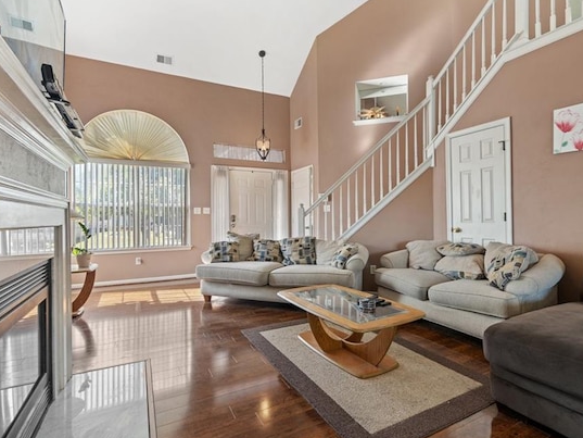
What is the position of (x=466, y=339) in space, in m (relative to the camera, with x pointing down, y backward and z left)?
(1.10, -2.78, -1.59)

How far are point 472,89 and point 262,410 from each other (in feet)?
12.7

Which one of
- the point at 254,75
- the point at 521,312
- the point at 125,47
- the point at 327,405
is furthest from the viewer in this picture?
the point at 254,75

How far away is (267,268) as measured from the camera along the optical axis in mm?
3860

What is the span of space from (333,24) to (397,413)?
5.94m

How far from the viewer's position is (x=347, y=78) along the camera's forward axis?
550 cm

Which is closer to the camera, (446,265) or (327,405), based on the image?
(327,405)

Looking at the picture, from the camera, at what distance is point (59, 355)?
2.02 m

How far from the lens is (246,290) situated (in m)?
3.90

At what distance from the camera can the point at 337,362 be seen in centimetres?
228

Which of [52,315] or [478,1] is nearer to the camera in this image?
[52,315]

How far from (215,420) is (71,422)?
77cm

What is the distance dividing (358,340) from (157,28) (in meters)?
5.45

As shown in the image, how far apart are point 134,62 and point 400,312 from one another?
5.77 meters

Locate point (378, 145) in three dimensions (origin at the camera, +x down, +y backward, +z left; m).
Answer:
(-1.07, -4.51, -1.27)

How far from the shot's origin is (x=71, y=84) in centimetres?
505

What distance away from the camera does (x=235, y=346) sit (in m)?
2.73

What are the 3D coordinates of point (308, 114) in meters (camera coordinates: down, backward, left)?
(-2.00, -6.00, -0.34)

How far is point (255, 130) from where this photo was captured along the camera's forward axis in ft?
21.2

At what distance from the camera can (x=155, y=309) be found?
12.6 feet

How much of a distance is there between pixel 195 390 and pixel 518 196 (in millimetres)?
3410

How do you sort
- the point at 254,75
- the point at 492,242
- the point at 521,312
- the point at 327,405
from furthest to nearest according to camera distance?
the point at 254,75
the point at 492,242
the point at 521,312
the point at 327,405

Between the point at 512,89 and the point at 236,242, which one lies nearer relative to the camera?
the point at 512,89
